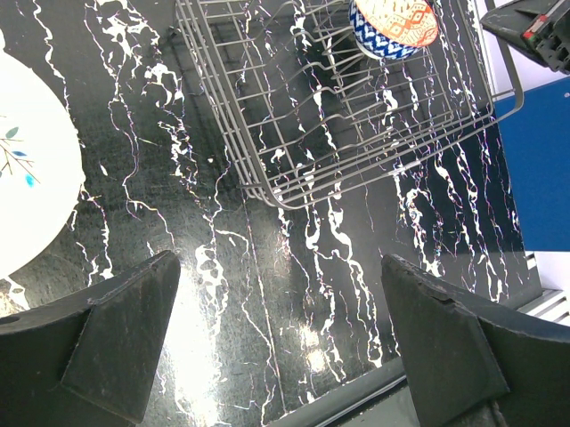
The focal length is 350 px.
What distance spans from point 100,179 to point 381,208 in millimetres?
339

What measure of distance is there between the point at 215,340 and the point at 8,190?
0.736ft

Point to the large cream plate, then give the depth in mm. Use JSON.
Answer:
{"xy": [28, 178], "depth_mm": 284}

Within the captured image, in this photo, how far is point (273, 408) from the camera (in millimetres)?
372

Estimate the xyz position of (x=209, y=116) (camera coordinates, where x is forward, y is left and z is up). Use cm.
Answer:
(37.1, 8.2, 10.7)

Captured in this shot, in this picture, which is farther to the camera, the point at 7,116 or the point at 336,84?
the point at 336,84

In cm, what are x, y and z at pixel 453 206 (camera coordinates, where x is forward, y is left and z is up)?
(54.2, -26.3, 1.6)

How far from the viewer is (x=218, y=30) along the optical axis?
386 mm

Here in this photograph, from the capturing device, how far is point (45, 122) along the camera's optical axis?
0.952 feet

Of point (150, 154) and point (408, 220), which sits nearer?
point (150, 154)

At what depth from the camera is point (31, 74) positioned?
287 millimetres

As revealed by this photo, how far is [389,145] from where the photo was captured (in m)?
0.49

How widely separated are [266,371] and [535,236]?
1.766ft

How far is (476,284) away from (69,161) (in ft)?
1.88

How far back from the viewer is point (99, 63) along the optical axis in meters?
0.33

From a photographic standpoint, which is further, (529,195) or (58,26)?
(529,195)

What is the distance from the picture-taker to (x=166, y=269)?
0.13m

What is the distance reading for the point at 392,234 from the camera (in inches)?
18.73

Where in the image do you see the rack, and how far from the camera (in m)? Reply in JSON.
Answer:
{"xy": [294, 134], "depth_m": 0.418}
